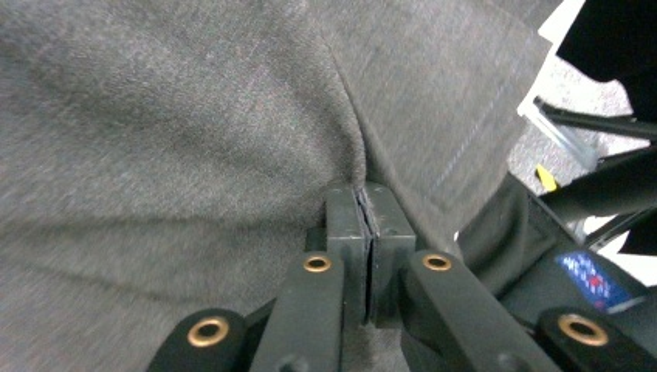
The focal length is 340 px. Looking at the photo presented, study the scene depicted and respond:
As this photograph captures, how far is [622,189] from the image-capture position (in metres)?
0.342

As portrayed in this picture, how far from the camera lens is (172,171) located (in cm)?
9.9

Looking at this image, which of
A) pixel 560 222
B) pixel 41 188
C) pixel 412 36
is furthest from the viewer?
pixel 560 222

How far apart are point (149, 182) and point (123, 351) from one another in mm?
67

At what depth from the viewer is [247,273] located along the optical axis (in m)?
0.115

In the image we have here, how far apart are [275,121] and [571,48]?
49.70 inches

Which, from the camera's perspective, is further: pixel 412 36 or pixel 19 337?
pixel 412 36

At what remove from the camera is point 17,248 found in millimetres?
89

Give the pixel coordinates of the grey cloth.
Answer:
(155, 117)

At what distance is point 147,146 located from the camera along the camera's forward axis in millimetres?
96

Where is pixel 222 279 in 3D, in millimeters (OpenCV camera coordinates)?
(-35, 31, 112)

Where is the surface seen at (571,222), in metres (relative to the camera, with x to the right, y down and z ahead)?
(0.297, 0.044, 0.409)

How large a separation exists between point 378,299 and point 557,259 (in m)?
0.238

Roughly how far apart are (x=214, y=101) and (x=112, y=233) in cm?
4.8

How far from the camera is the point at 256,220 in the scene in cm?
11.2

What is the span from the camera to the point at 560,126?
3.793ft

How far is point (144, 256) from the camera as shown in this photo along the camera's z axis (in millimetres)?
99

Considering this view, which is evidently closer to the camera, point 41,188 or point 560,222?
point 41,188
